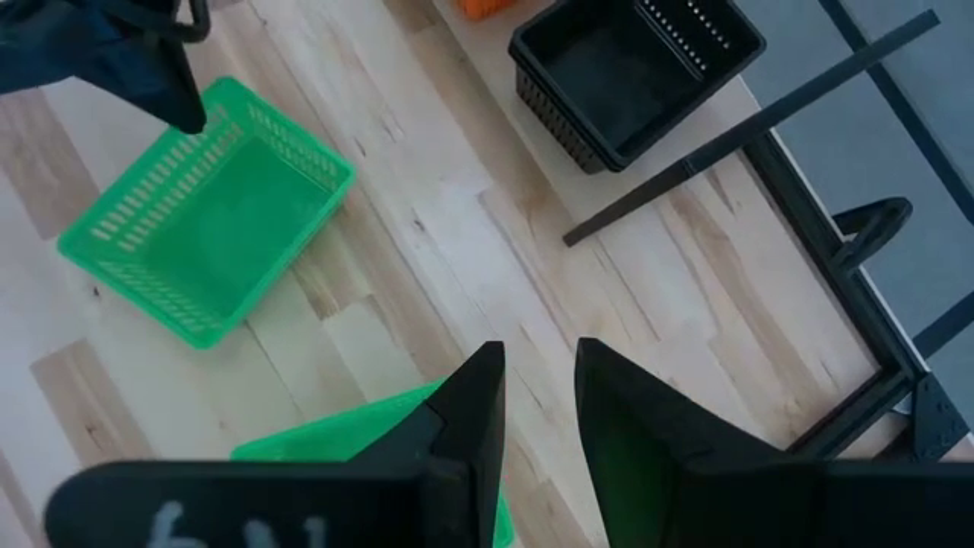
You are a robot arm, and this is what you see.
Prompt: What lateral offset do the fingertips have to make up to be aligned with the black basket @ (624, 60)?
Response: 3.8 inches to the right

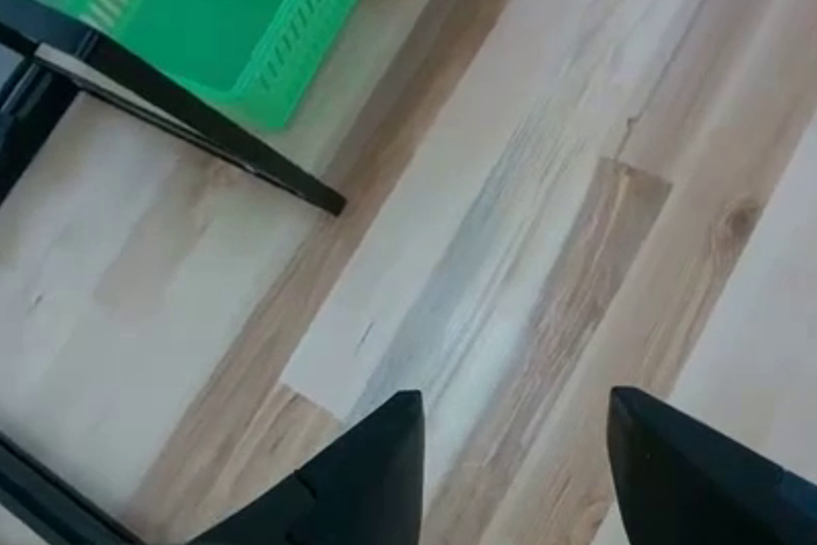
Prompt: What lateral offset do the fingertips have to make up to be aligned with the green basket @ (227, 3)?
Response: 5.4 inches to the left

